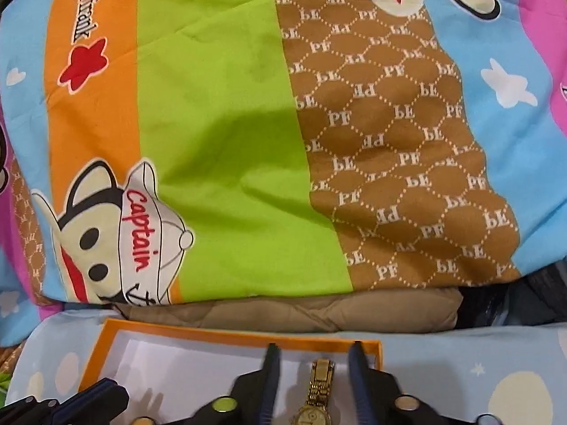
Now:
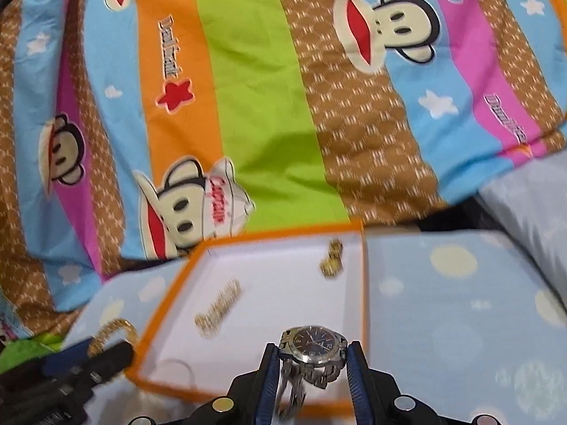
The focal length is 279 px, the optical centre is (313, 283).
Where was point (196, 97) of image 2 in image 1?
[110, 64]
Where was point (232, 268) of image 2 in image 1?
[153, 379]
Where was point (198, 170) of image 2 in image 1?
[111, 180]
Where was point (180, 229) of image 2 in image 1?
[92, 276]
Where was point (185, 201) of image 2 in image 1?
[94, 232]
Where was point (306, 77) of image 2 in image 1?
[284, 11]
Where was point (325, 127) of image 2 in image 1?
[315, 102]
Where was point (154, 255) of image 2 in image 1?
[76, 299]
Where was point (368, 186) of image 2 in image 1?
[390, 224]
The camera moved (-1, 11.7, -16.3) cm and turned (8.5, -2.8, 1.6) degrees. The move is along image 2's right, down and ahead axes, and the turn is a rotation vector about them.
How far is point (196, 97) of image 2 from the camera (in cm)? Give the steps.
Same point in image 1: (110, 64)
Lens distortion: too large to triangulate
Estimated depth ≈ 35.9 cm
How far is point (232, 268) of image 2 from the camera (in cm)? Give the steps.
Same point in image 1: (153, 379)
Lens distortion: too large to triangulate
Estimated depth ≈ 32.8 cm
